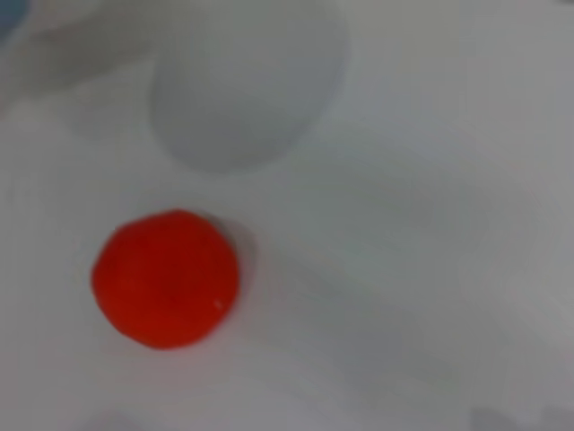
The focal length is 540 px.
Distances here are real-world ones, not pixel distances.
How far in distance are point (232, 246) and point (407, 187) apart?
0.115 meters

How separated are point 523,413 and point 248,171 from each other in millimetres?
214

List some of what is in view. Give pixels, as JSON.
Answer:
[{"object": "orange", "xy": [166, 277]}]

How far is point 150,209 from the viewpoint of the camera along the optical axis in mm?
372

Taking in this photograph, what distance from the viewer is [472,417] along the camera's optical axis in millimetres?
269

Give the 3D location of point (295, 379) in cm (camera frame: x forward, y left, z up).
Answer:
(30.1, -0.1, -9.0)

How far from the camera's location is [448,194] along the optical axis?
1.059 ft

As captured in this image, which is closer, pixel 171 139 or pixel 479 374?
pixel 479 374

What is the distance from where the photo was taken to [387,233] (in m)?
0.323

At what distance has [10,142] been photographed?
43.6 cm

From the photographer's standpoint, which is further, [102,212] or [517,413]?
[102,212]

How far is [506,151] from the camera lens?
324 mm

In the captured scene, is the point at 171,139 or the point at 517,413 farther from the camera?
the point at 171,139

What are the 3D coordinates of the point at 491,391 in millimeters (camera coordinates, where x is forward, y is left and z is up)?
(273, -99, -87)

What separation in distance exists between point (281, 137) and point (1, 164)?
22.7 centimetres

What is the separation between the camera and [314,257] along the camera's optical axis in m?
0.328

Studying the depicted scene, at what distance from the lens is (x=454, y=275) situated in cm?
30.2
